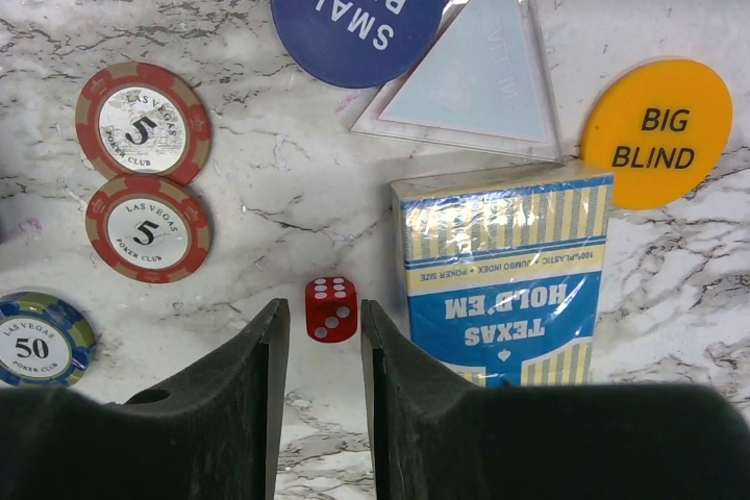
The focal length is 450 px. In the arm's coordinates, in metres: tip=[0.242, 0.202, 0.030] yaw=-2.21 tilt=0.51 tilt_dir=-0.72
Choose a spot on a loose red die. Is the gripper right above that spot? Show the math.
Loose red die: at (331, 310)
Where the gripper would land: (327, 307)
Error right in the image: about 0.002 m
Error up in the image: about -0.001 m
Image right, in the arm's axes = (cos(yaw), sin(yaw)) = (cos(-2.21), sin(-2.21)) = (-0.597, -0.803)
Image up, in the arm's axes = (-sin(yaw), cos(yaw)) = (0.803, -0.597)
Move = error right * image right + error up * image up = 0.002 * (-0.597, -0.803) + (-0.001) * (0.803, -0.597) = (-0.002, -0.001) m
New position = tip + move = (0.242, 0.202) + (-0.002, -0.001) = (0.240, 0.201) m
Length of the move = sqrt((-0.002)^2 + (-0.001)^2) = 0.002 m
Lined up (within 0.02 m)? 0.002 < 0.02, so yes
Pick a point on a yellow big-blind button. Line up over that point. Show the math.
Yellow big-blind button: at (663, 129)
Where the gripper would land: (327, 307)
Error right in the image: about 0.111 m
Error up in the image: about 0.055 m
Image right, in the arm's axes = (cos(yaw), sin(yaw)) = (cos(-2.21), sin(-2.21)) = (-0.597, -0.803)
Image up, in the arm's axes = (-sin(yaw), cos(yaw)) = (0.803, -0.597)
Move = error right * image right + error up * image up = 0.111 * (-0.597, -0.803) + 0.055 * (0.803, -0.597) = (-0.022, -0.122) m
New position = tip + move = (0.242, 0.202) + (-0.022, -0.122) = (0.220, 0.080) m
Length of the move = sqrt((-0.022)^2 + (-0.122)^2) = 0.124 m
Already lined up (within 0.02 m)? 0.124 >= 0.02, so no
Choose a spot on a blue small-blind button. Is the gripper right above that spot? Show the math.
Blue small-blind button: at (358, 25)
Where the gripper would land: (327, 307)
Error right in the image: about 0.011 m
Error up in the image: about 0.086 m
Image right, in the arm's axes = (cos(yaw), sin(yaw)) = (cos(-2.21), sin(-2.21)) = (-0.597, -0.803)
Image up, in the arm's axes = (-sin(yaw), cos(yaw)) = (0.803, -0.597)
Move = error right * image right + error up * image up = 0.011 * (-0.597, -0.803) + 0.086 * (0.803, -0.597) = (0.062, -0.060) m
New position = tip + move = (0.242, 0.202) + (0.062, -0.060) = (0.304, 0.142) m
Length of the move = sqrt(0.062^2 + (-0.060)^2) = 0.086 m
Lined up (within 0.02 m)? 0.086 >= 0.02, so no
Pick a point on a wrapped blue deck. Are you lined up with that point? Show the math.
Wrapped blue deck: at (503, 271)
Where the gripper would land: (327, 307)
Error right in the image: about 0.056 m
Error up in the image: about 0.013 m
Image right, in the arm's axes = (cos(yaw), sin(yaw)) = (cos(-2.21), sin(-2.21)) = (-0.597, -0.803)
Image up, in the arm's axes = (-sin(yaw), cos(yaw)) = (0.803, -0.597)
Move = error right * image right + error up * image up = 0.056 * (-0.597, -0.803) + 0.013 * (0.803, -0.597) = (-0.023, -0.053) m
New position = tip + move = (0.242, 0.202) + (-0.023, -0.053) = (0.219, 0.149) m
Length of the move = sqrt((-0.023)^2 + (-0.053)^2) = 0.058 m
Lined up (within 0.02 m)? 0.058 >= 0.02, so no
